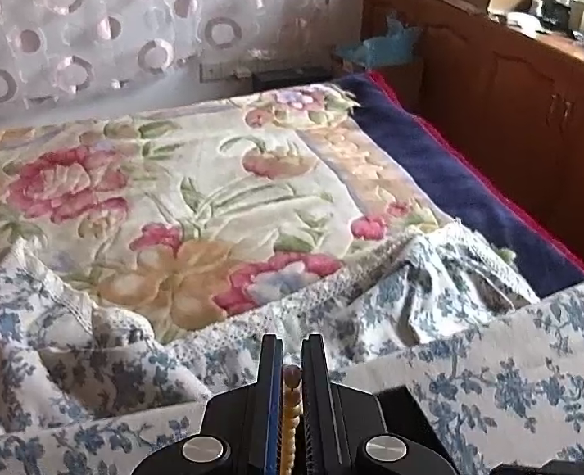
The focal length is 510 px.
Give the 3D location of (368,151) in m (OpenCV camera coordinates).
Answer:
(0.179, -0.203, 1.167)

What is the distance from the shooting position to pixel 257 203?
0.97 m

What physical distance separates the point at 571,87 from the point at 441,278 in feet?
3.11

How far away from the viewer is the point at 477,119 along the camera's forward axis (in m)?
1.66

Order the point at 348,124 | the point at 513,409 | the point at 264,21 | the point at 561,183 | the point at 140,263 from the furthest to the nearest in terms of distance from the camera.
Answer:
the point at 264,21, the point at 561,183, the point at 348,124, the point at 140,263, the point at 513,409

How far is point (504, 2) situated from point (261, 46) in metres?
1.00

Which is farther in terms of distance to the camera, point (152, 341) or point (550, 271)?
point (550, 271)

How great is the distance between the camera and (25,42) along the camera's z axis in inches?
62.90

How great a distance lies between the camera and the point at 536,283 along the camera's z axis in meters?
0.81

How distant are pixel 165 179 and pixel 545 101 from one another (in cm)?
113.8

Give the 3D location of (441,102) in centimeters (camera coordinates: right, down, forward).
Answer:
(56.8, -51.1, 181.4)

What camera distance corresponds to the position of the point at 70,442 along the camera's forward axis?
0.27m

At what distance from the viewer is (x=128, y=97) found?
1.92m

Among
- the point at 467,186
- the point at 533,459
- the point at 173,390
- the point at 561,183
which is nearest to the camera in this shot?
the point at 533,459

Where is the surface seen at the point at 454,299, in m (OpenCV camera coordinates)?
(0.238, 0.091, 0.707)

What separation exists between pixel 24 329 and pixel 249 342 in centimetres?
31.9

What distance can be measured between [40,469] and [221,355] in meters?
0.41

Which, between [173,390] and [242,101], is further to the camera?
[242,101]

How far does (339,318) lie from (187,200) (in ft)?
1.54

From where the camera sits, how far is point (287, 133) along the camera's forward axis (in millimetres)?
1207

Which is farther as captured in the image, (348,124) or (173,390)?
(348,124)

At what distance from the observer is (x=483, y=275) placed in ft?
2.68

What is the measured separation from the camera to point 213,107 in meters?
1.29
